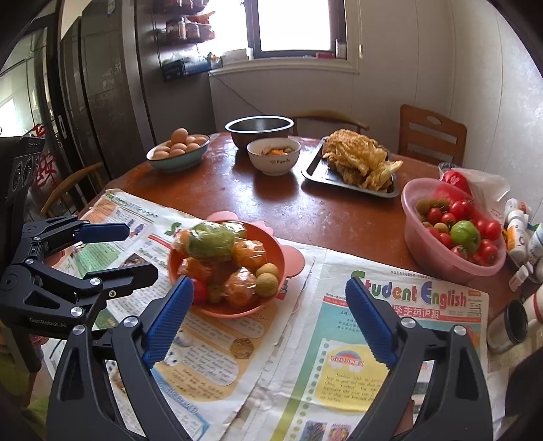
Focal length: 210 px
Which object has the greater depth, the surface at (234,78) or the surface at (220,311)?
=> the surface at (234,78)
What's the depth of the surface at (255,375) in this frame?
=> 6.3 inches
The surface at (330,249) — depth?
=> 11.0 inches
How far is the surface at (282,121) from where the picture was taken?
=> 22.1 inches
